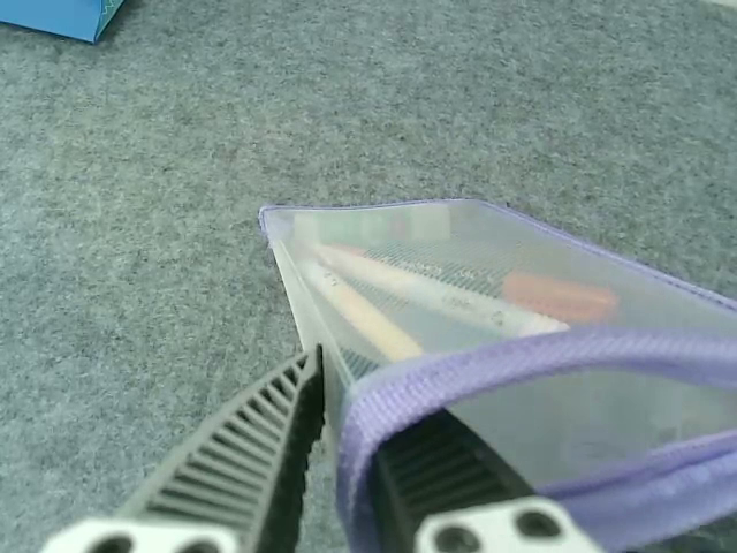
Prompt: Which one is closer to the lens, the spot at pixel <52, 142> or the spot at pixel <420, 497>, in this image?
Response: spot at pixel <420, 497>

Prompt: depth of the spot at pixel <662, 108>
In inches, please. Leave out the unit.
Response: 13.7

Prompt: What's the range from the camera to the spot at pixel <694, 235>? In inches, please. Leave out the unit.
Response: 12.2

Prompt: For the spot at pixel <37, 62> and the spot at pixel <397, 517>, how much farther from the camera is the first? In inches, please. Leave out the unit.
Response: 9.6

